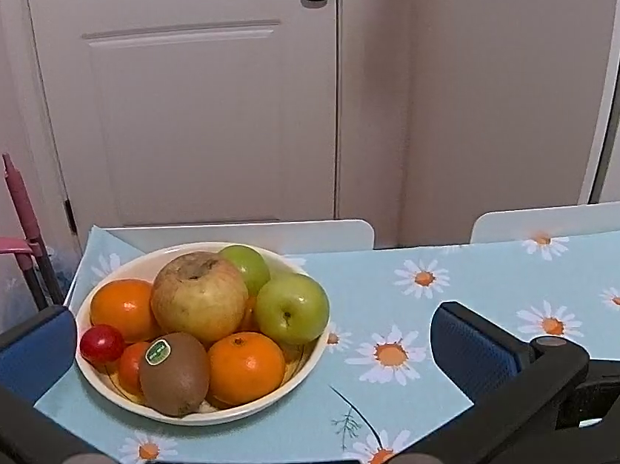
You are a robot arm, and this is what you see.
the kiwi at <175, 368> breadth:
0.046 m
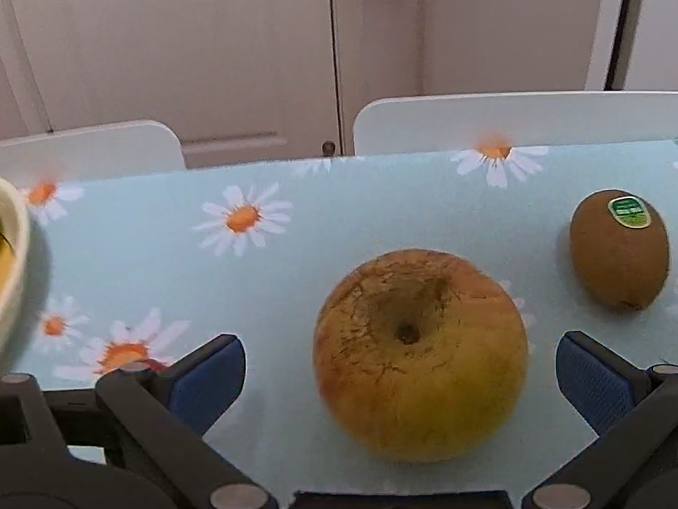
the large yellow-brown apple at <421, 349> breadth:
0.070 m
